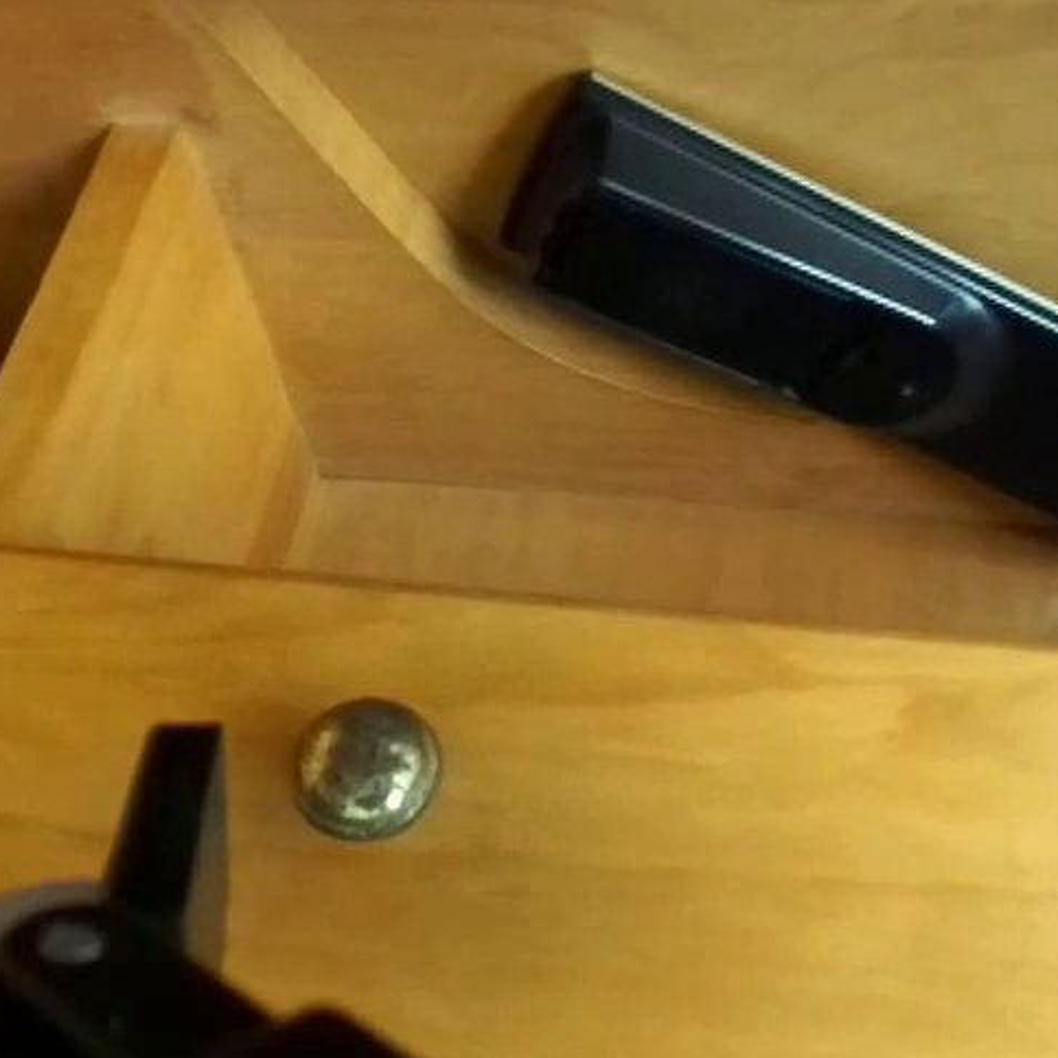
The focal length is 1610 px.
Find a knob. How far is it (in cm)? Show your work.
Pixel: (366, 772)
Endpoints: (296, 769), (439, 769)
Size in pixels = 439 - 296 = 143 px
Real size ~ 2.0 cm
Distance = focal length * real size / size in pixels = 1610 * 2.0 / 143 = 22.5 cm
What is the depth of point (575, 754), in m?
0.23
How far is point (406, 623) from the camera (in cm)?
25.1
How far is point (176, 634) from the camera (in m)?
0.26
